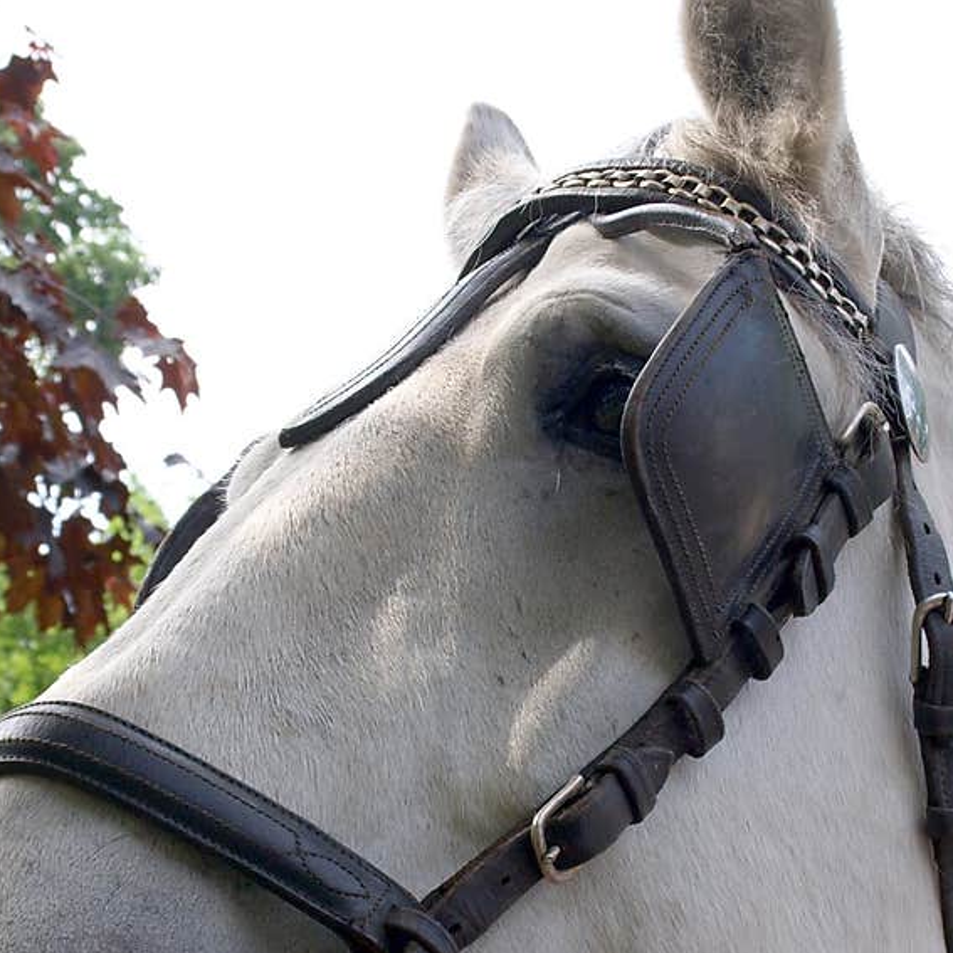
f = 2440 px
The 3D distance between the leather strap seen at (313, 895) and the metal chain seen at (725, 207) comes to 34.9 centimetres.
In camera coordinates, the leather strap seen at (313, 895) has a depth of 83.1 centimetres.
